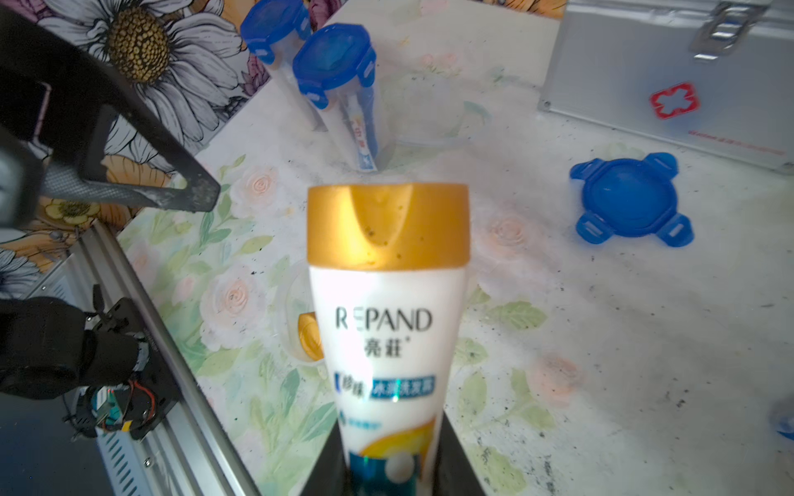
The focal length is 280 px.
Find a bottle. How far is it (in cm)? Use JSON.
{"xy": [386, 301], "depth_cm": 6.1}
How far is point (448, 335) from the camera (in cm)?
6.7
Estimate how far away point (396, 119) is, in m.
0.432
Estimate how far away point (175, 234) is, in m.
0.466
